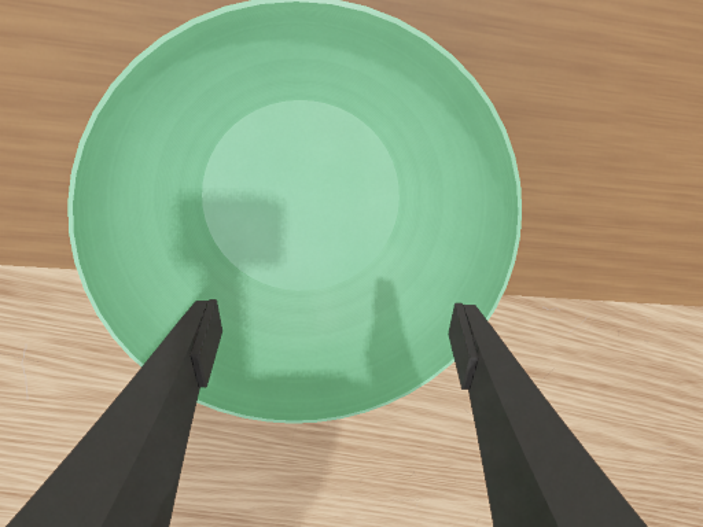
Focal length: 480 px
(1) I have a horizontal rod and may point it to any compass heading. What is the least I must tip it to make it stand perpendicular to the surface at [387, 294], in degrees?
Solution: 41 deg
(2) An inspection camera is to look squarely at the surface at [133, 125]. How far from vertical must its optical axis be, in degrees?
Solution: 66 deg
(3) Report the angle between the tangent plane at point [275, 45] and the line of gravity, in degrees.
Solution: 33 deg
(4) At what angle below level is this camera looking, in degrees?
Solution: 65 deg
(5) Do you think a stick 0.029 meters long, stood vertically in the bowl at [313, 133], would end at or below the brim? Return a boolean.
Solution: True
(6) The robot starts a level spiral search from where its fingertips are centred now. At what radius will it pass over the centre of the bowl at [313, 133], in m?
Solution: 0.009 meters
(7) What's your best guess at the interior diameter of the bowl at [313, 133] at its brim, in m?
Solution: 0.141 meters
